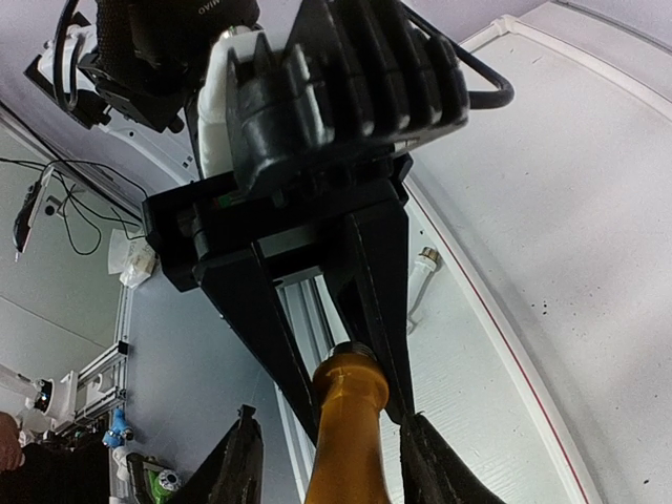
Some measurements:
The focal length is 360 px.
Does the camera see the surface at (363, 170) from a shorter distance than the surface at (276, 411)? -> Yes.
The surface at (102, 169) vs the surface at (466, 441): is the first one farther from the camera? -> Yes.
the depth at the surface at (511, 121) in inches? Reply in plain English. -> The surface at (511, 121) sits about 18.7 in away.
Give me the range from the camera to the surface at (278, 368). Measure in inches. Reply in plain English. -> Somewhere near 4.4 in.
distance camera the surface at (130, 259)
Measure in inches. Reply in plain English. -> Depth: 30.8 in.
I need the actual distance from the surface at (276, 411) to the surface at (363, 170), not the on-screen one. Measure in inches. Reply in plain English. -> Around 16.2 in.
